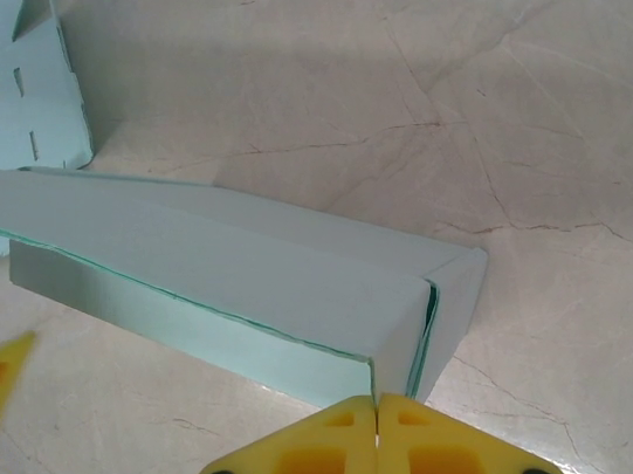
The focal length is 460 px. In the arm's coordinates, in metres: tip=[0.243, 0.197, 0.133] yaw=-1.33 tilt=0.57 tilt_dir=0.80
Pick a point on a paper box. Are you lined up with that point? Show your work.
Paper box: at (323, 307)
Going straight down, the gripper lands at: (458, 331)
Error right in the picture ≈ -0.012 m
Error up in the picture ≈ 0.023 m
Picture right, in the arm's axes = (cos(yaw), sin(yaw)) = (cos(-1.33), sin(-1.33)) = (0.238, -0.971)
Picture up, in the arm's axes = (-sin(yaw), cos(yaw)) = (0.971, 0.238)
Move = error right × picture right + error up × picture up = -0.012 × (0.238, -0.971) + 0.023 × (0.971, 0.238) = (0.019, 0.017) m
New position = tip + move = (0.243, 0.197) + (0.019, 0.017) = (0.262, 0.214) m
Length of the move = √(0.019² + 0.017²) = 0.025 m
Lined up (within 0.02 m)? 0.025 ≥ 0.02, so no
